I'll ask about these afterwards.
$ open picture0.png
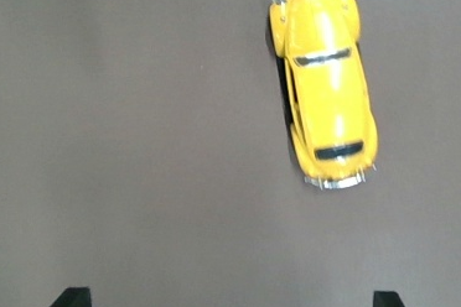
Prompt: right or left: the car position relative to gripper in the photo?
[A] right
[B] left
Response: A

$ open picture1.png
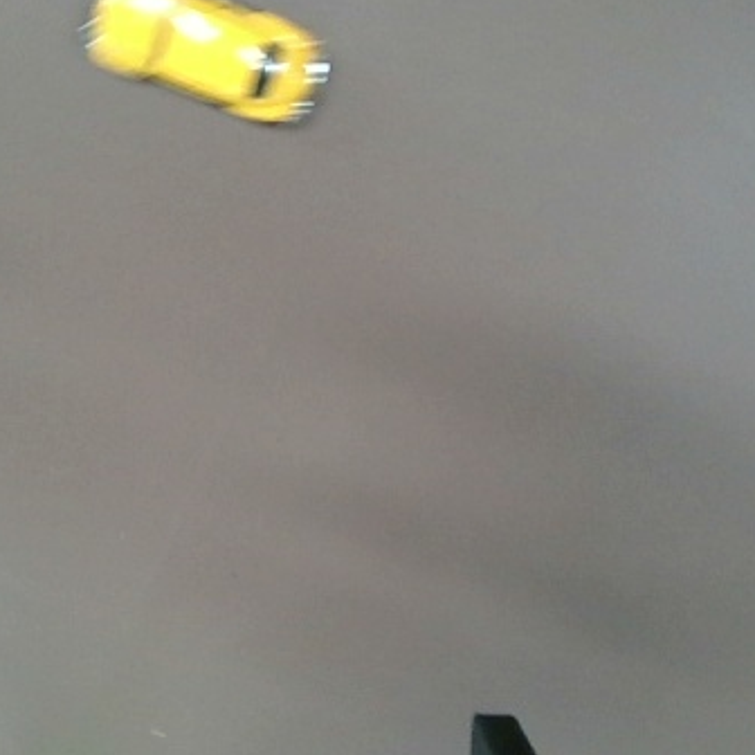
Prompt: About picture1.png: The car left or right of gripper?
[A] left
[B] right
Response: A

